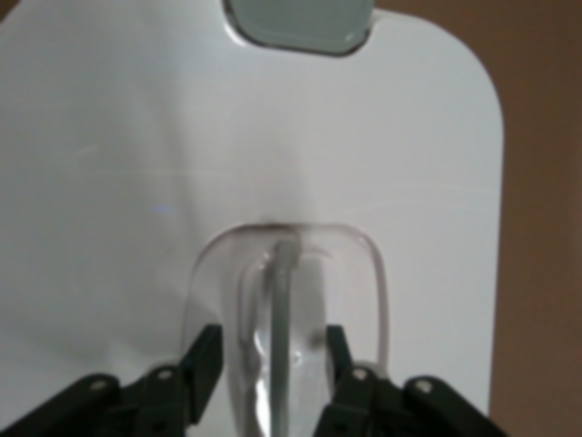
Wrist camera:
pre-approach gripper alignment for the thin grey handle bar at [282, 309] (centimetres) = right 0.5 / up 2.5
